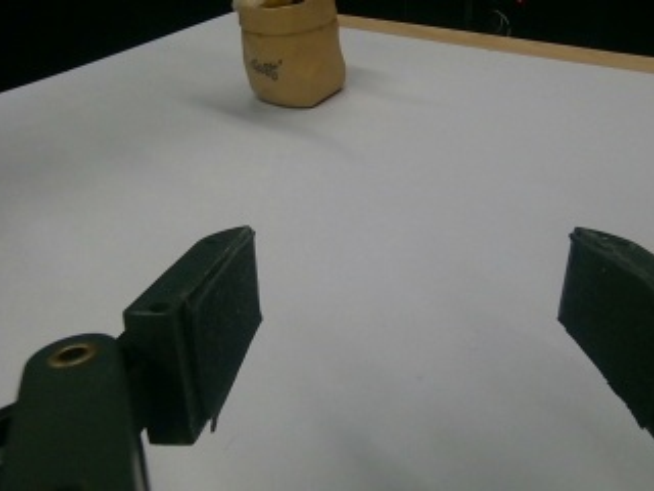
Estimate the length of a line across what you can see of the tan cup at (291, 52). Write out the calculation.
Actual span ≈ 7.8 cm
Edge pixels: (243, 58), (341, 47)
Span in the image = √((341 - 243)² + (58 - 47)²) = 99 px
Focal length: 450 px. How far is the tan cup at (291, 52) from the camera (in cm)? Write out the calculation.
Depth = focal length · actual span / span in the image = 450 · 7.8 / 99 = 35.5 cm
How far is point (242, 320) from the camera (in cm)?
9.2
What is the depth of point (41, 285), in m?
0.227
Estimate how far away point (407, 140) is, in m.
0.305
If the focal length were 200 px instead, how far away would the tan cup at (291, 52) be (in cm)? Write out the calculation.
Depth = focal length · actual span / span in the image = 200 · 7.8 / 99 = 15.8 cm
